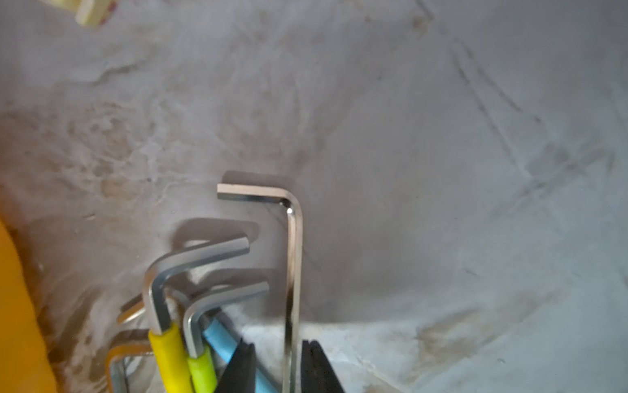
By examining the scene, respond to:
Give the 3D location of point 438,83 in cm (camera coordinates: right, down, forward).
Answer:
(3.7, -3.2, 9.0)

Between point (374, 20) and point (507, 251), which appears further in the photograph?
point (507, 251)

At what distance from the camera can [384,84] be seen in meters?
0.087

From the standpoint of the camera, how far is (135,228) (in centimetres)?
8.8

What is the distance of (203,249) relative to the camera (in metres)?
0.086

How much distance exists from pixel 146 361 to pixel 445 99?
142 mm

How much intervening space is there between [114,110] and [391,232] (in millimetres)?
98

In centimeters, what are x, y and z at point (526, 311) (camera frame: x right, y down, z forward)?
(8.2, 4.2, 11.8)

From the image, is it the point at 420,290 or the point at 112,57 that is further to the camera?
the point at 420,290

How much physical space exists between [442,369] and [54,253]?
158 millimetres

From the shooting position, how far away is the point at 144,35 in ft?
0.242

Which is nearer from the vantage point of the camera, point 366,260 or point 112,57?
point 112,57

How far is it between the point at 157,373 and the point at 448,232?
12.6 centimetres

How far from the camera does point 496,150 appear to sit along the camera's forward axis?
98 mm

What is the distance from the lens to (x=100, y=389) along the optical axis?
104 mm

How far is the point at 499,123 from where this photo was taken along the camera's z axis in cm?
9.6

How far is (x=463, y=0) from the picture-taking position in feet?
0.277

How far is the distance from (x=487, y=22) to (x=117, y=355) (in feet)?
0.533

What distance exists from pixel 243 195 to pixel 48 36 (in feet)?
0.231

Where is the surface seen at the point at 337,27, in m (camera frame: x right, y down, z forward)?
(0.006, -0.046, 0.081)

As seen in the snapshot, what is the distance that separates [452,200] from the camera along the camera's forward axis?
101 mm
